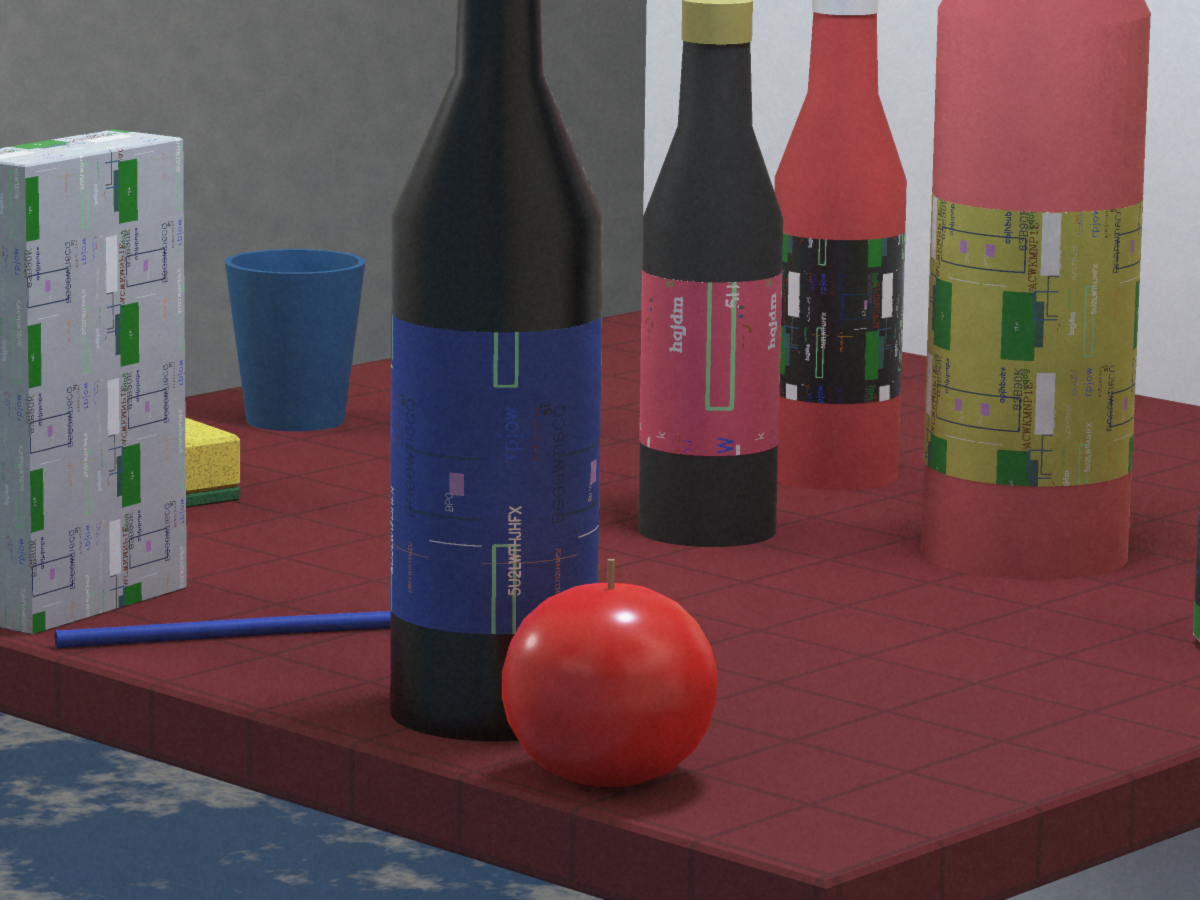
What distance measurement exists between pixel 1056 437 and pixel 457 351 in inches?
13.87

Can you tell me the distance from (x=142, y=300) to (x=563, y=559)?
0.26 meters

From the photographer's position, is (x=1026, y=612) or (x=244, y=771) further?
(x=1026, y=612)

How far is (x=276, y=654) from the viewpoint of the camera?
1.64 m

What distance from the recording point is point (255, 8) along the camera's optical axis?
5.22 meters

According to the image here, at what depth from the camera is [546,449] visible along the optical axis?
150.8 cm

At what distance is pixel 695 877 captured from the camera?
4.642 ft

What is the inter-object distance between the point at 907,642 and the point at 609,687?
0.845 ft

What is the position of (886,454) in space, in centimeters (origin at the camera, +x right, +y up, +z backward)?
(13.0, -0.2, -193.0)

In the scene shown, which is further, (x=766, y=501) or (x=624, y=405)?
(x=624, y=405)

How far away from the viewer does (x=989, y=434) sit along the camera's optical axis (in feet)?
5.77

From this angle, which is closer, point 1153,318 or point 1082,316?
point 1082,316

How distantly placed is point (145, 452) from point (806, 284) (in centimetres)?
35.2

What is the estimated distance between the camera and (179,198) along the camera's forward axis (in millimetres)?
1696

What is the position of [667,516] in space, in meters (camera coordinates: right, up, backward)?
(0.029, -0.029, -1.818)

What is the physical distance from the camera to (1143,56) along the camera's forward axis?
1.74 m

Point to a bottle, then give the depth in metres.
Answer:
[711, 304], 1.792 metres

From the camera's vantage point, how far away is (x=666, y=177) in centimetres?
179.9
